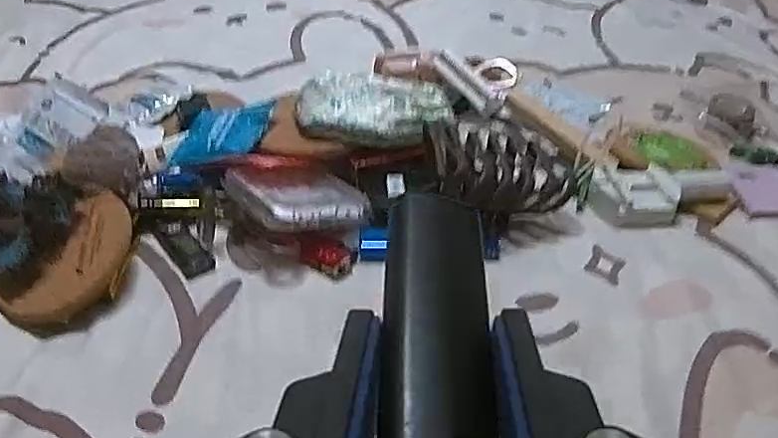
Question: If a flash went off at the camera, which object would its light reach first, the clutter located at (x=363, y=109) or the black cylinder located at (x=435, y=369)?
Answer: The black cylinder.

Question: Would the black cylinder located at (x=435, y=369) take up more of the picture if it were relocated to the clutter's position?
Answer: No.

